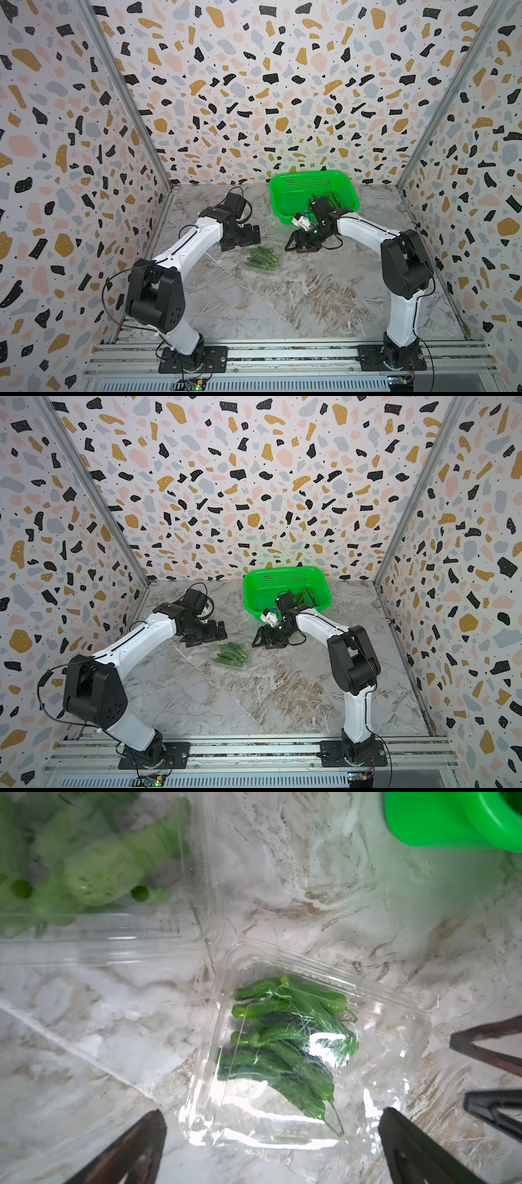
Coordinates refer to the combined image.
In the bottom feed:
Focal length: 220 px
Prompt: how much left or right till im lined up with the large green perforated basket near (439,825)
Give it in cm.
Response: The arm's lateral step to align the jaws with the large green perforated basket near (439,825) is 12.6 centimeters to the right.

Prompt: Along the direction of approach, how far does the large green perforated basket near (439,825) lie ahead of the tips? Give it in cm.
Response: The forward offset of the large green perforated basket near (439,825) from the gripper's fingertips along the gripper's pointing direction is 14.1 centimeters.

